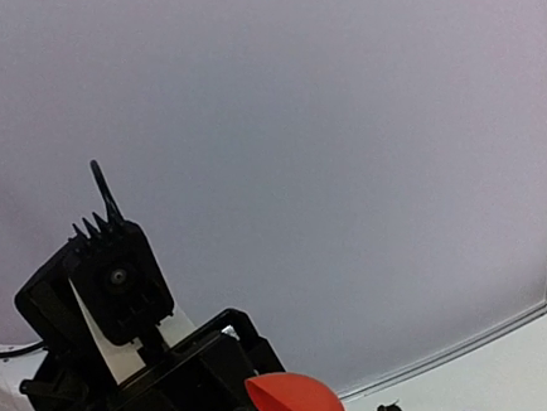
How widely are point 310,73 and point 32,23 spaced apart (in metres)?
0.332

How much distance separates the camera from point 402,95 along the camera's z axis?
0.520m

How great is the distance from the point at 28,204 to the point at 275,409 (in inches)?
18.32

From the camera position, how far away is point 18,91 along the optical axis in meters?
0.425

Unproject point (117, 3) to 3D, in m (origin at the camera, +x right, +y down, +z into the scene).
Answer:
(-0.175, -0.220, 0.418)

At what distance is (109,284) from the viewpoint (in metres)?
0.164

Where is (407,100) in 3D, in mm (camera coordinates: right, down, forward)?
(171, -136, 523)

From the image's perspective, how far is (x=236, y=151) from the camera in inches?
19.82

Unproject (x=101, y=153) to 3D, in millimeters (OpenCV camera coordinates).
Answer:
(-200, -60, 471)

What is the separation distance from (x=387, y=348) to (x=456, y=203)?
0.855 ft

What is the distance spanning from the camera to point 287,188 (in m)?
0.532

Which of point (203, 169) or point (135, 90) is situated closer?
point (135, 90)

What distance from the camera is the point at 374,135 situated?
0.531 meters

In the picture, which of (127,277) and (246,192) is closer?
(127,277)

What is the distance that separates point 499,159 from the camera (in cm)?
58.2

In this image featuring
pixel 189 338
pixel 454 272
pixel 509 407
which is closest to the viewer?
pixel 189 338

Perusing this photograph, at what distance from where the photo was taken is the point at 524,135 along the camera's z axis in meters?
0.578

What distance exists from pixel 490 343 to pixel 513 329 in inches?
3.16

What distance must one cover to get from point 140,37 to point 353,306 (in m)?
0.462

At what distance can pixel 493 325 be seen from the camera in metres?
0.702

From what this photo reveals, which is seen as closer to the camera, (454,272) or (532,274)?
(454,272)

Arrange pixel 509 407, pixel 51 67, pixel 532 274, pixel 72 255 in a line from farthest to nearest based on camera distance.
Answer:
1. pixel 532 274
2. pixel 509 407
3. pixel 51 67
4. pixel 72 255

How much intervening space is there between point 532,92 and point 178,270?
574mm
